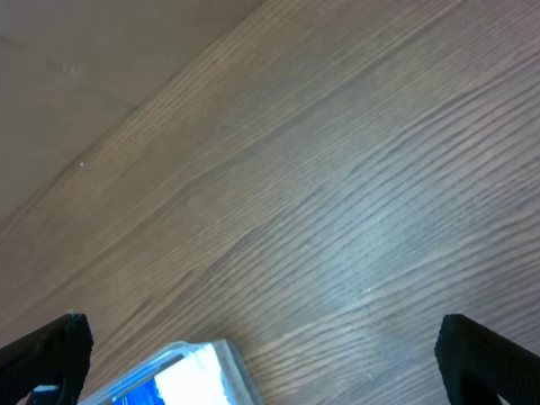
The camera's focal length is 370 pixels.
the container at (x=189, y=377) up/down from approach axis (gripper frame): 25.9 cm down
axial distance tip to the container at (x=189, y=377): 20.0 cm
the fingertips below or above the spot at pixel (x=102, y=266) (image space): Below
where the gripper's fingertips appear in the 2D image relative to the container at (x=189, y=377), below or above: Above
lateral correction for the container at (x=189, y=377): Left
